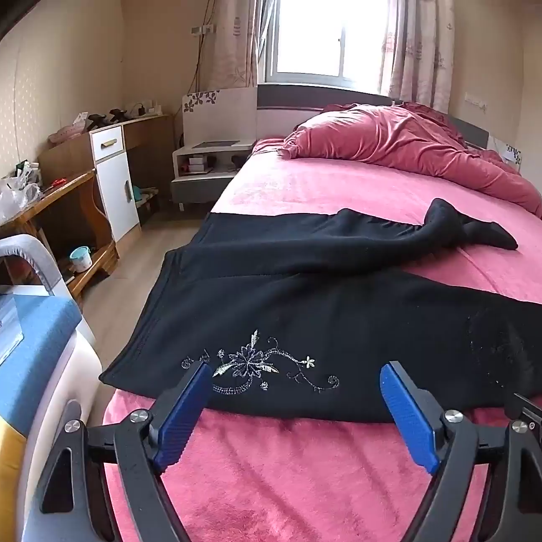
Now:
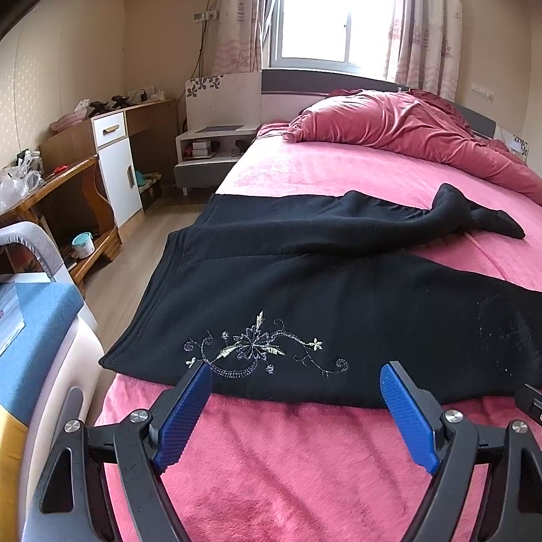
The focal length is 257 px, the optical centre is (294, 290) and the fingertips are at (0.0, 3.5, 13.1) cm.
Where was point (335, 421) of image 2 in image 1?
[328, 435]
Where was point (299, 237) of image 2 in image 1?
[292, 257]
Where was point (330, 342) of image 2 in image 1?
[322, 360]
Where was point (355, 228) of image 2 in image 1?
[347, 247]
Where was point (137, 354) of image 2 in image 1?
[136, 371]
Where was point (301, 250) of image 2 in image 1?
[294, 270]
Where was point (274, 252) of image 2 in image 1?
[268, 272]
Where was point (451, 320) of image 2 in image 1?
[442, 334]
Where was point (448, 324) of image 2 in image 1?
[439, 339]
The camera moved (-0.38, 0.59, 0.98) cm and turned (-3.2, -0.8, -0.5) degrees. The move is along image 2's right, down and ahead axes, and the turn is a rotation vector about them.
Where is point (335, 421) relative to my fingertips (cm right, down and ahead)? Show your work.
Match in image 1: (328, 435)
Lens distortion: too large to triangulate
Depth ≈ 20.3 cm
Right of the camera ≈ 3.7 cm
Down from the camera ≈ 11.6 cm
Offset = (right, down, depth) - fingertips = (3.7, 11.6, 20.3) - (0.0, 3.5, 13.1) = (3.7, 8.1, 7.2) cm
Between the fingers? no
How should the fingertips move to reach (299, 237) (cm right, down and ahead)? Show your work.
Match in image 1: (292, 257)
Lens distortion: small
With the camera's turn undone = (292, 257) rotated by (3.2, 0.8, 0.5) degrees = (296, 242)
Disparity in y = 242 - 237 = 5 px, too small to triangulate
Depth ≈ 34.5 cm
Right of the camera = (x - centre x) · depth / focal length = (299 - 294) · 34.5 / 257 = 0.7 cm
Down from the camera = (y - centre y) · depth / focal length = (237 - 290) · 34.5 / 257 = -7.1 cm
Offset = (right, down, depth) - fingertips = (0.7, -7.1, 34.5) - (0.0, 3.5, 13.1) = (0.7, -10.6, 21.4) cm
Between the fingers? no
